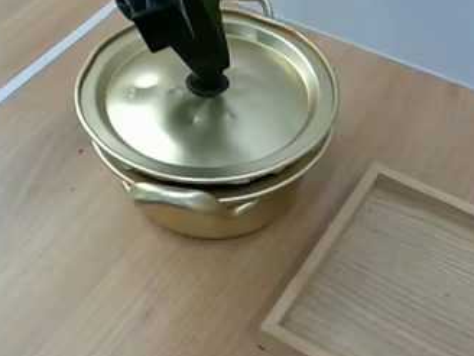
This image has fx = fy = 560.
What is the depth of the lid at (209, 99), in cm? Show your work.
True size: about 17.0 cm
Edges: (84, 125), (332, 75)
Apparent size = sqrt((332 - 84)^2 + (125 - 75)^2) = 253 px
Distance from the camera = focal length * true size / apparent size = 560 * 17.0 / 253 = 37.6 cm
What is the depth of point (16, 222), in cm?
41.2
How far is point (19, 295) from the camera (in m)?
0.38
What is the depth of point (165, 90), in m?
0.37
